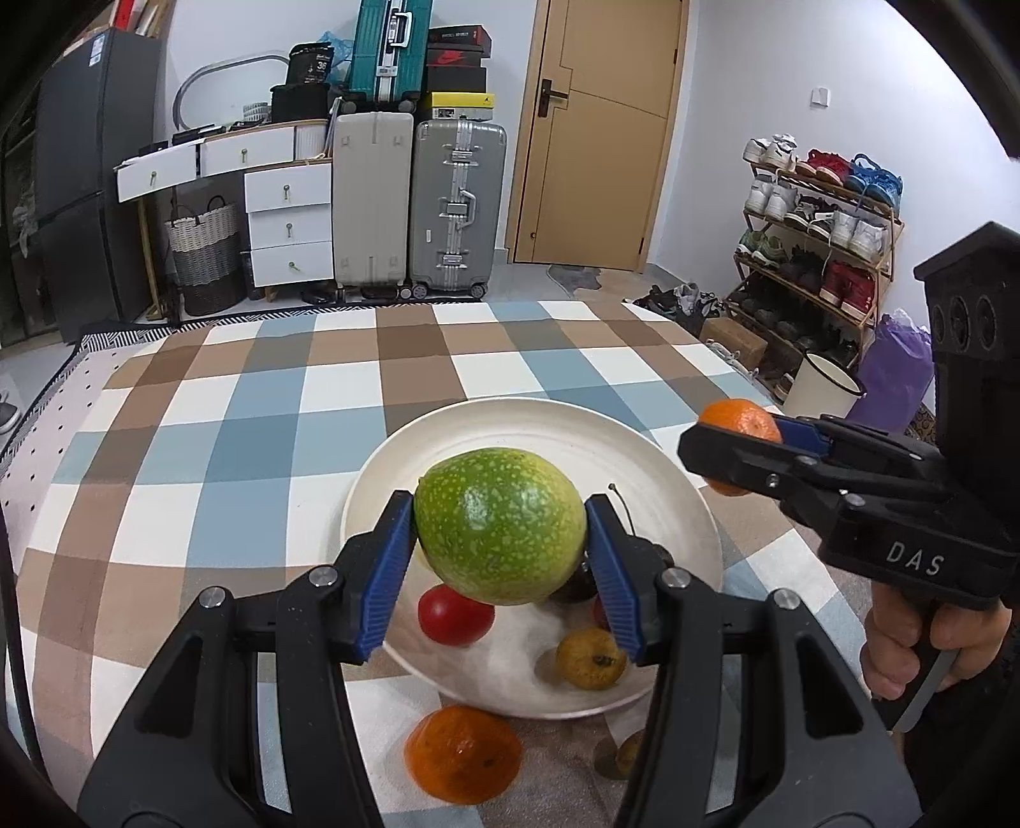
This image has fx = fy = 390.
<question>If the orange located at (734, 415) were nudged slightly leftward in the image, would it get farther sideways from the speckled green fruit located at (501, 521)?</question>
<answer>No.</answer>
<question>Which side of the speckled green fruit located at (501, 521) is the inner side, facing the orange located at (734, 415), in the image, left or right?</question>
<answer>Right.</answer>
